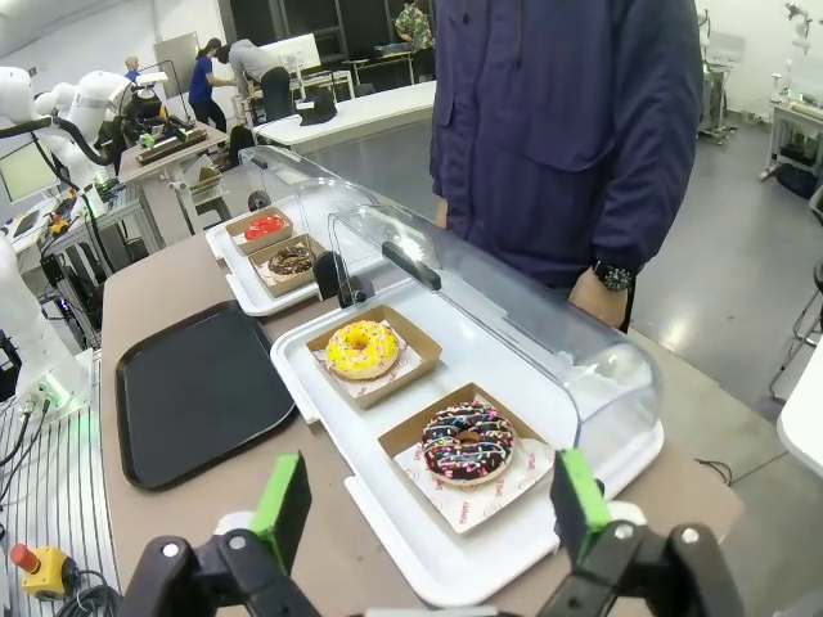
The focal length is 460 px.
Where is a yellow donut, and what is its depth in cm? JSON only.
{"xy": [364, 347], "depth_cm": 60.3}
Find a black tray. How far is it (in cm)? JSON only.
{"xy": [201, 391], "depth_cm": 61.7}
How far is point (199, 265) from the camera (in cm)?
93.9
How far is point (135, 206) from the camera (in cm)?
175.3
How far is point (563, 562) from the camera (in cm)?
36.3
